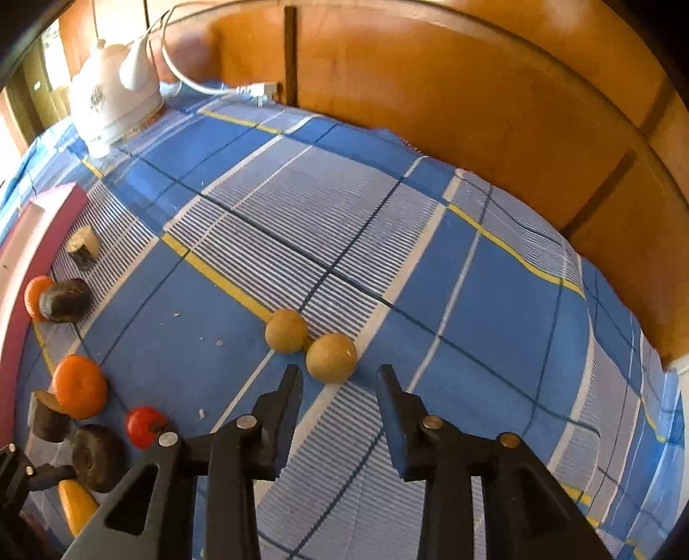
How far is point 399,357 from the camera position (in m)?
0.15

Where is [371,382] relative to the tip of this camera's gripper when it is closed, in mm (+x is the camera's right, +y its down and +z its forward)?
(17, 9, 13)

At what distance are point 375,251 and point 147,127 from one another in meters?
0.39

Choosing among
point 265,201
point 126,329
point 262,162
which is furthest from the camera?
point 262,162

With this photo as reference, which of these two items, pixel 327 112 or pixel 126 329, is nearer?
pixel 126 329

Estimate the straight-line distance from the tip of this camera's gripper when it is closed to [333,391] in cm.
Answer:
1.6

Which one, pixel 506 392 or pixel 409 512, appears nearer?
pixel 409 512

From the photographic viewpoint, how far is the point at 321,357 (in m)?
0.13

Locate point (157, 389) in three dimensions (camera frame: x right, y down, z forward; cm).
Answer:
(-11.1, 5.4, 12.8)

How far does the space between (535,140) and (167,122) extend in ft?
1.50

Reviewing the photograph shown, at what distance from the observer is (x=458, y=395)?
0.14 meters

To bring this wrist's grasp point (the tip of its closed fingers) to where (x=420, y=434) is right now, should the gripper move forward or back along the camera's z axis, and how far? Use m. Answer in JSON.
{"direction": "back", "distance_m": 0.053}

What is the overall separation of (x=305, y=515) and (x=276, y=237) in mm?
176

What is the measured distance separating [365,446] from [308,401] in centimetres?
4.0

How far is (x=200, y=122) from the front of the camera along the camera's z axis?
0.794ft

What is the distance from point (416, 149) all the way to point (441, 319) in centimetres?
20.9

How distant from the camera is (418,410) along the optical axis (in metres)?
0.09

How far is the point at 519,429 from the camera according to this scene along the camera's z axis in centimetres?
13.1

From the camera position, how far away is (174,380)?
132 mm

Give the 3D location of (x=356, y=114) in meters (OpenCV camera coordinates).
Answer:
(0.021, -0.222, 0.258)

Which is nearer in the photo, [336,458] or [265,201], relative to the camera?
[336,458]

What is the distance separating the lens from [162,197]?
0.19 meters

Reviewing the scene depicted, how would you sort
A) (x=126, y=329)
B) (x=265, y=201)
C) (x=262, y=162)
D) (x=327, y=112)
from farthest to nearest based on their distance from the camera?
(x=327, y=112) > (x=262, y=162) > (x=265, y=201) > (x=126, y=329)

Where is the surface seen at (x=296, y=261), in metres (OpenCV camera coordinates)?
(-0.027, -0.026, 0.170)

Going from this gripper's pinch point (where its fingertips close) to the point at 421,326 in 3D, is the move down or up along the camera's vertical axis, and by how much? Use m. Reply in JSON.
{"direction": "up", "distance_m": 0.021}

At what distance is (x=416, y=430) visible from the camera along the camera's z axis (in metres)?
0.08
